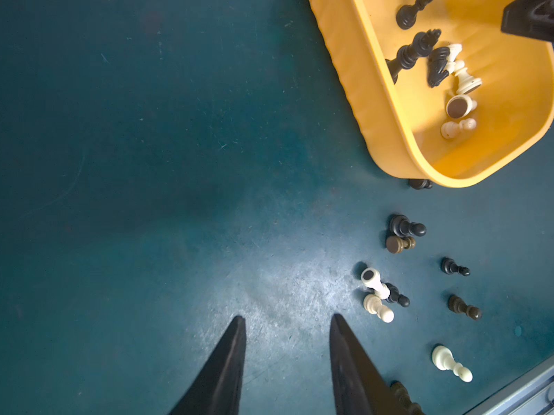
What's the z-distance of the spot at pixel 270,193 from the camera? No need to be exact. Write numbers in words.
Answer: twenty centimetres
What's the z-distance of the spot at pixel 307,121 from the camera? No need to be exact. Write numbers in words.
Answer: twenty centimetres
What's the z-distance of the spot at pixel 374,77 from the camera? No need to be exact. Write numbers in words.
Answer: fifteen centimetres
